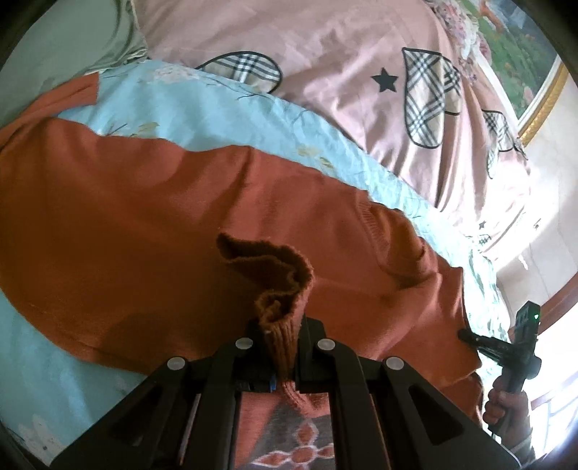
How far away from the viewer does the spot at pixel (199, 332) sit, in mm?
I'd say 112 mm.

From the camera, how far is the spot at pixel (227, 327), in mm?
The spot at pixel (227, 327) sits about 119 mm away.

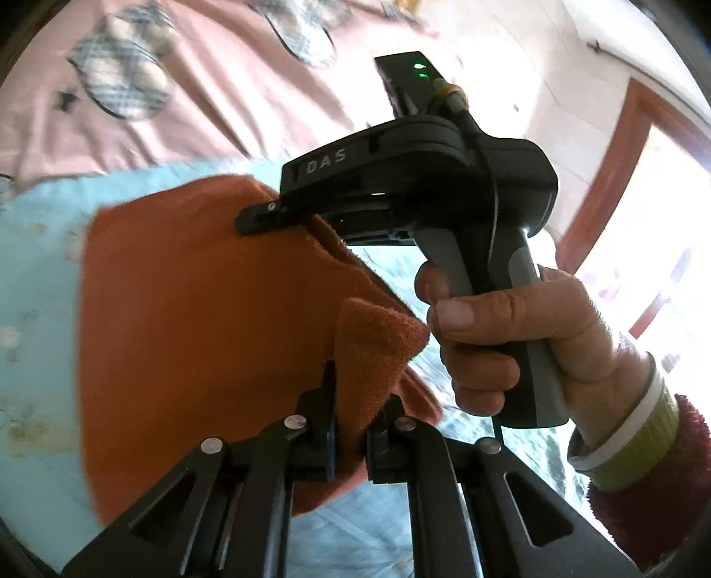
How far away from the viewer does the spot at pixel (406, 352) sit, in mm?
I'd say 89 mm.

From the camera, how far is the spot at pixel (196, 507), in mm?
The spot at pixel (196, 507) sits about 43 mm away.

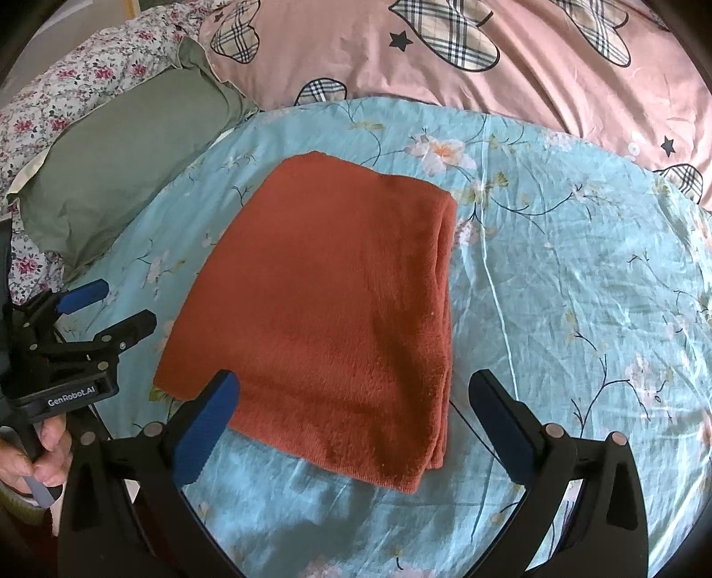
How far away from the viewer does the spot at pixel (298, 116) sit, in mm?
I'd say 476 mm.

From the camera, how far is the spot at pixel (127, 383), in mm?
The spot at pixel (127, 383) sits about 208 mm away.

